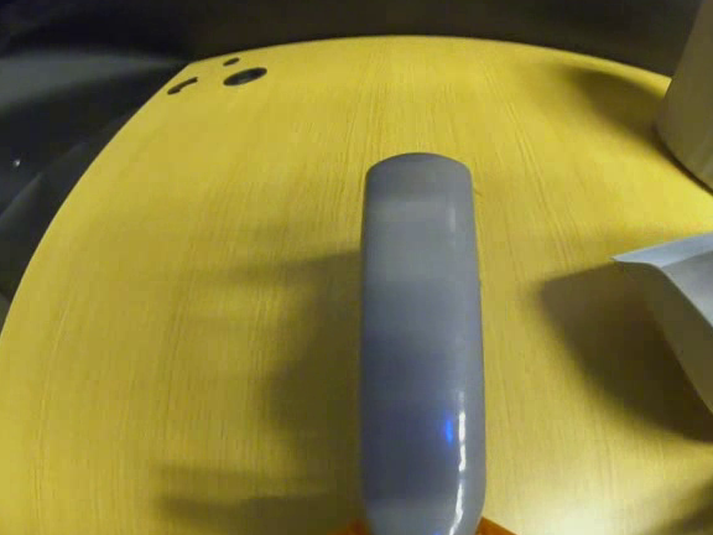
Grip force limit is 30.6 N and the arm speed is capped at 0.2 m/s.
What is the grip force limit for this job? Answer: The grip force limit is 30.6 N.
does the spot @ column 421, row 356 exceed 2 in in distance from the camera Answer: yes
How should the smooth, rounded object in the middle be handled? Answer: Grip it firmly but gently, since its shiny surface may be slippery.
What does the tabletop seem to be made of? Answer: Wood or wood-look laminate
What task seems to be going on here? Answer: The gripper seems to be holding or moving an object above a table.
